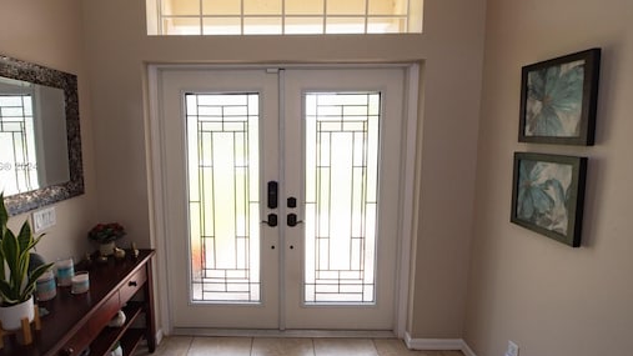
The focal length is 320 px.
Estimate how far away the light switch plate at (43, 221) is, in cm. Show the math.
Edges: (43, 208), (43, 232)
Actual size ≈ 13.5 cm
Size in pixels = 232 - 208 = 24 px
Distance from the camera = focal length · actual size / size in pixels = 320 · 13.5 / 24 = 180.0 cm
